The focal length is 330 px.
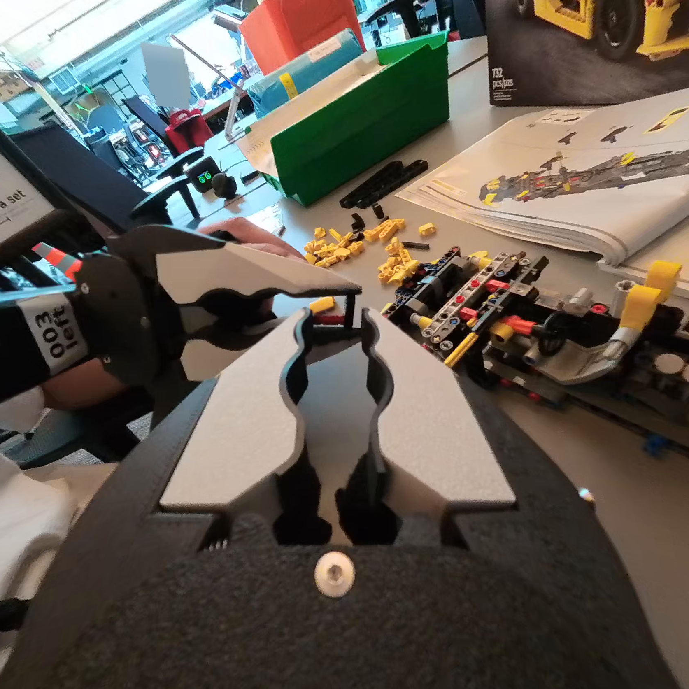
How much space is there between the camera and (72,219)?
0.546m

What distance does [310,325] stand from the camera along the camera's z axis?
0.417ft

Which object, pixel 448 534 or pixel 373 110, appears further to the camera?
pixel 373 110

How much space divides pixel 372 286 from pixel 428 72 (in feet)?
1.184

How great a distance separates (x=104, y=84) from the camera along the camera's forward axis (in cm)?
480.0

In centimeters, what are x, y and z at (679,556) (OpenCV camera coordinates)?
(12.3, 7.8, 12.3)

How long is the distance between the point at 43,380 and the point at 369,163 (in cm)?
48.5

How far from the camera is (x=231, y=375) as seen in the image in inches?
3.73

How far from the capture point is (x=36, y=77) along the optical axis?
14.939 ft

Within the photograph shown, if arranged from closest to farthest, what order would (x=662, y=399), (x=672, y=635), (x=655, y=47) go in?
(x=672, y=635) < (x=662, y=399) < (x=655, y=47)

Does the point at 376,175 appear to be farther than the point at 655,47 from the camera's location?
Yes

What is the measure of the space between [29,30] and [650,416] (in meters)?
7.116

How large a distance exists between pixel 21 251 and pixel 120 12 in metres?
6.236

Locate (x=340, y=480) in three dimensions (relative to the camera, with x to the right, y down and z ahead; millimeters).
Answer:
(-3, 80, 193)

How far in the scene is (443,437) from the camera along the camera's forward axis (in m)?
0.077

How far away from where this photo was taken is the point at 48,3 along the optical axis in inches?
159.95

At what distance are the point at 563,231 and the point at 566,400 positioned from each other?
12.9 cm

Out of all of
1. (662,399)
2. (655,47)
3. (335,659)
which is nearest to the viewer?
(335,659)

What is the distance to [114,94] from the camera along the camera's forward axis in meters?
4.897

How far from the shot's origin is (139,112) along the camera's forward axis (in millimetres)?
2509

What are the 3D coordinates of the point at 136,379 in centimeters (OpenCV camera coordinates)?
(-11.9, 2.0, 18.7)

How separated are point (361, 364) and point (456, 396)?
0.529 ft

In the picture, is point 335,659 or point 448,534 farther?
point 448,534
